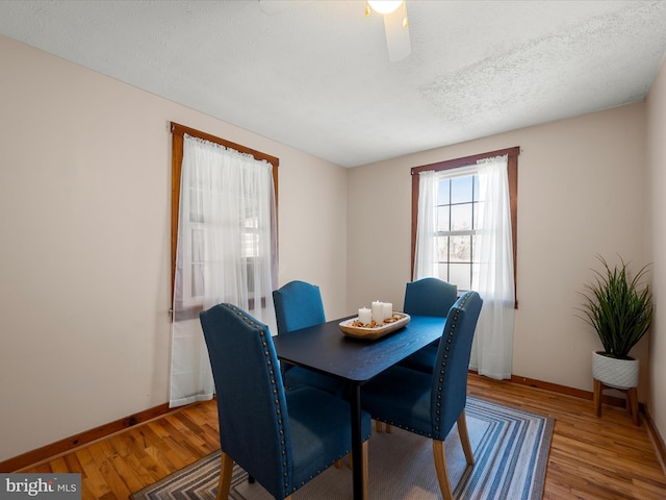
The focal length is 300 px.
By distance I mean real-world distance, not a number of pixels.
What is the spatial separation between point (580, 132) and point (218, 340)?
334 cm

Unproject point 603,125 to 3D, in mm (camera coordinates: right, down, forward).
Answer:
(2310, -1064, 2564)

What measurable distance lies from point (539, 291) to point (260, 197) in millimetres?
2873

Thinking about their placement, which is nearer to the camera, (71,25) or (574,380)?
(71,25)

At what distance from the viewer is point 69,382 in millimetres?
1952

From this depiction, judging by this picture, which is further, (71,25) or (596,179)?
(596,179)

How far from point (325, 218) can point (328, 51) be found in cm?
227

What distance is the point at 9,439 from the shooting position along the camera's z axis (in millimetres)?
1730

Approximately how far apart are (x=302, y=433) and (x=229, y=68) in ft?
7.23

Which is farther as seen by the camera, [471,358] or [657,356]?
[471,358]

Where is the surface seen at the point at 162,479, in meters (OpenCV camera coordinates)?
(-0.96, 1.29, 1.69)

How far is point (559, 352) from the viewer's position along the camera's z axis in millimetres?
2746

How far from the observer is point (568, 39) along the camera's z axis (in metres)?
1.72

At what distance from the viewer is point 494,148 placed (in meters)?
3.12

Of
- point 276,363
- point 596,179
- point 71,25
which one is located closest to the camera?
point 276,363

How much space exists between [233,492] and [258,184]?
246cm

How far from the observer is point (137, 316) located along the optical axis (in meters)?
2.27

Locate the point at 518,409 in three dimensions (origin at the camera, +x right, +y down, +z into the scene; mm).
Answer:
(1515, 1303, 2445)

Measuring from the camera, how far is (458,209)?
345cm

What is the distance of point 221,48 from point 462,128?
2.26m

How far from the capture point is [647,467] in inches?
69.6

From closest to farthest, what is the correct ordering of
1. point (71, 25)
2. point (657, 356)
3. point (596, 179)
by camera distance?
1. point (71, 25)
2. point (657, 356)
3. point (596, 179)

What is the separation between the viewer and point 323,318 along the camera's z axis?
2488 mm
